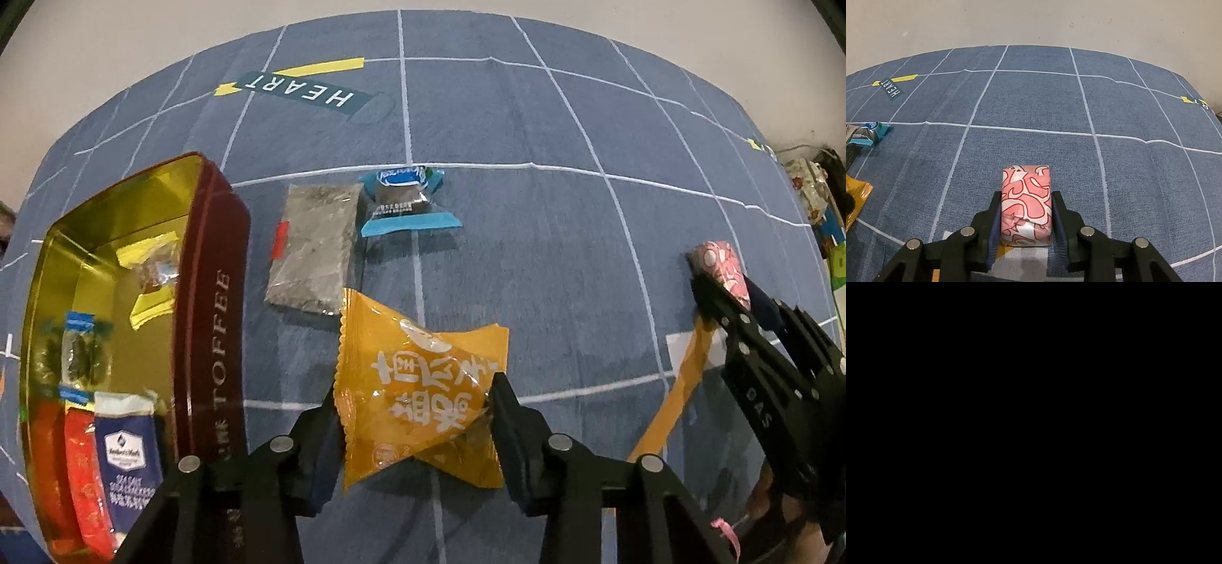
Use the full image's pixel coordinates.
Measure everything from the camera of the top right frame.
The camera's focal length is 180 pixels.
Measured across, the pink-and-white patterned packet located at [1026, 198] comes to 1 inch.
The pink-and-white patterned packet located at [1026, 198] lies at roughly 4 inches from the camera.
Straight-line distance, the blue gridded cloth located at [1133, 109] to the pink-and-white patterned packet located at [1026, 198]: 7 inches.
